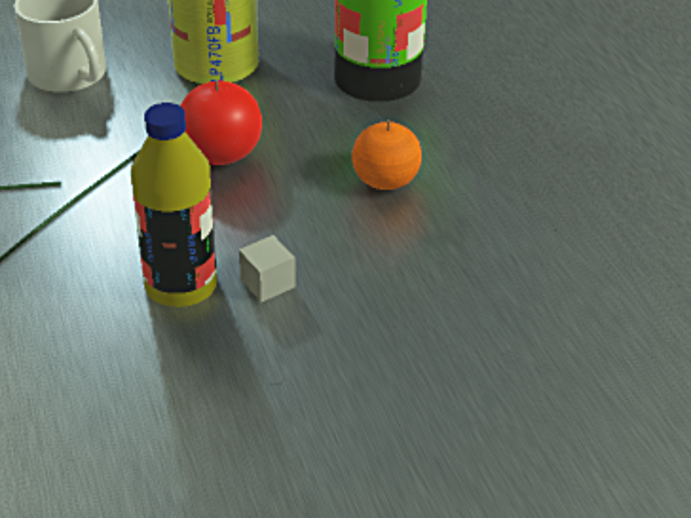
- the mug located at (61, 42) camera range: 1133 millimetres.
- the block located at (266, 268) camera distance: 932 millimetres.
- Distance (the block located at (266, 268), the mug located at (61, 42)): 368 millimetres.
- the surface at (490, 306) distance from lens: 954 millimetres.
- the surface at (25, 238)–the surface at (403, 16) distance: 406 millimetres.
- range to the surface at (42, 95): 1165 millimetres.
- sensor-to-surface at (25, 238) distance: 998 millimetres.
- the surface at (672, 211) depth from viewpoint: 1046 millimetres.
